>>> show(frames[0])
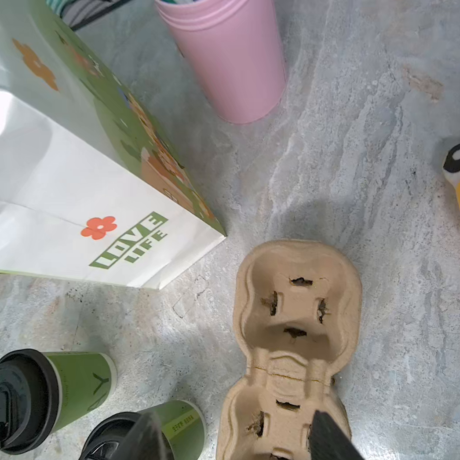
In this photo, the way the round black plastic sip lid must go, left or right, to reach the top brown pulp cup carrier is right.
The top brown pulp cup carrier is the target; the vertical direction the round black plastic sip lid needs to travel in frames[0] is up.
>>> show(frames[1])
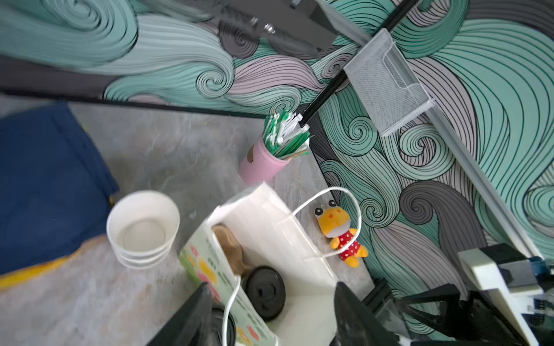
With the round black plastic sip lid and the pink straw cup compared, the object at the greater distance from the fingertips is the pink straw cup.
